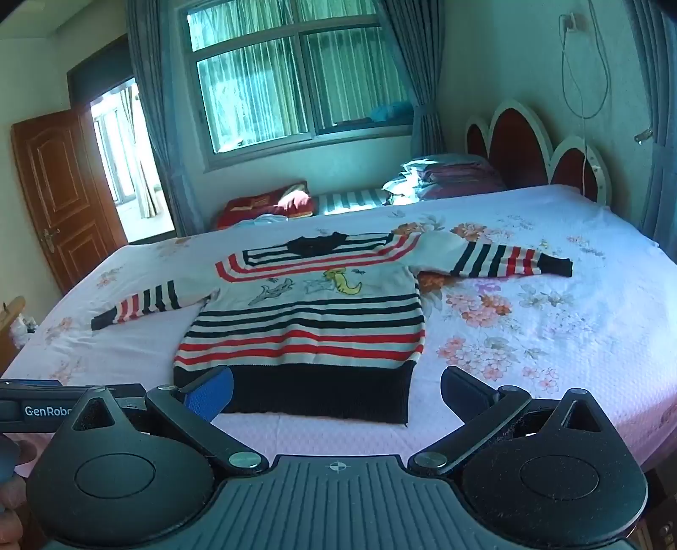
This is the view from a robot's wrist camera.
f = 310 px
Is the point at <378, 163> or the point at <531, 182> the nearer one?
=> point at <531, 182>
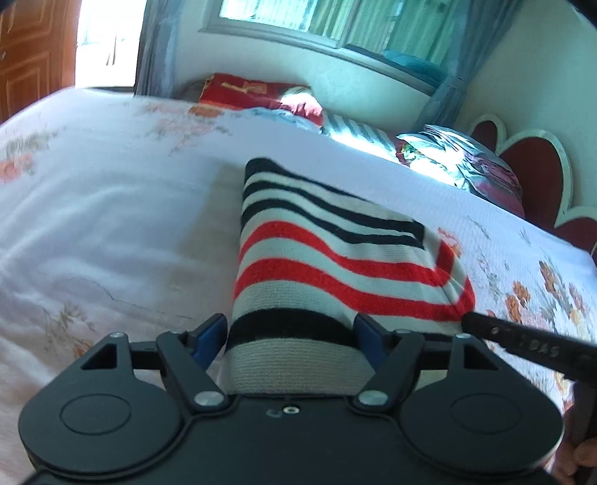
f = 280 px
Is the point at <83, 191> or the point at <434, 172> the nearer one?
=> point at <83, 191>
